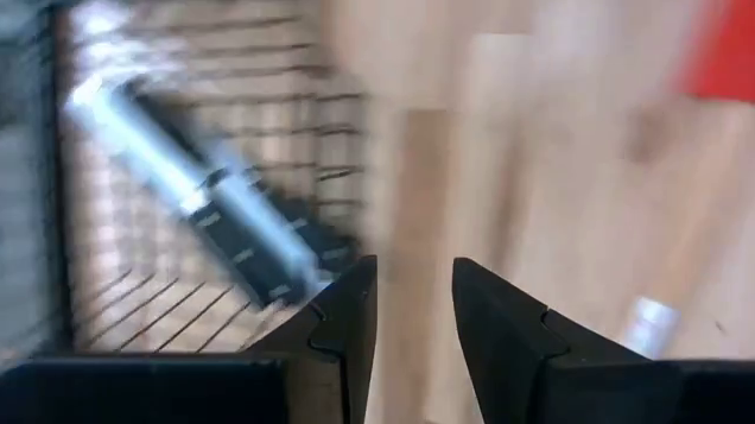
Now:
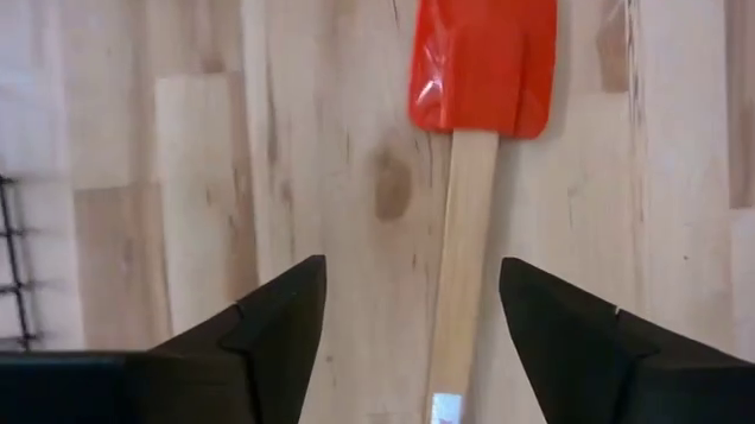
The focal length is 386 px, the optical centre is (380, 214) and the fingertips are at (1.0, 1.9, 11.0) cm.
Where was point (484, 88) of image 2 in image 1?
out of view
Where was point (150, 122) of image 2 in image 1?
[464, 65]
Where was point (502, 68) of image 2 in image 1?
out of view
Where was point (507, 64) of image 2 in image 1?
out of view
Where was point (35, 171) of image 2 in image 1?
[380, 92]
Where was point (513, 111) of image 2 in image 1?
out of view
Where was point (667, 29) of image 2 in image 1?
out of view
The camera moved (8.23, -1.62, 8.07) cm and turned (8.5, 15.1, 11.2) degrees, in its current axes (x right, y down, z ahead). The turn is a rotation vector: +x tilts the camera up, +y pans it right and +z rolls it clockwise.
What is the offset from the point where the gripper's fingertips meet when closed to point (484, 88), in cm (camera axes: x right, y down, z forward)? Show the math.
In image 1: out of view, so can't triangulate
Depth ≈ 16.3 cm
Right of the camera = (x - centre x) · depth / focal length = (484 - 380) · 16.3 / 386 = 4.4 cm
Down from the camera = (y - centre y) · depth / focal length = (88 - 214) · 16.3 / 386 = -5.3 cm
From the fingertips = (right, down, depth) - fingertips = (4.4, -5.3, 16.3) - (1.0, 1.9, 11.0) = (3.4, -7.2, 5.3) cm
Would closing now pinch that exact spot? no
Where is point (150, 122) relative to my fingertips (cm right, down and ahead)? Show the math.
In image 1: (464, 65)
Lens distortion: small
Without the rotation = (464, 65) rotated by (-8.5, -15.1, -11.2) degrees = (337, 126)
Disparity in x = 337 - 150 = 187 px
Pixels from centre = 337 - 380 = -43 px
Depth = (focal length · move right - pixels from centre · move ahead) / disparity = (386 · 8.23 - (-43) · 8.07) / 187 = (3176.78 - (-347.01)) / 187 = 3523.79 / 187 = 18.8 cm
Right of the camera ≈ -11.3 cm
Down from the camera ≈ -4.6 cm
From the fingertips = (right, down, depth) - fingertips = (-11.3, -4.6, 18.8) - (1.0, 1.9, 11.0) = (-12.3, -6.5, 7.8) cm
Would closing now pinch that exact spot? no
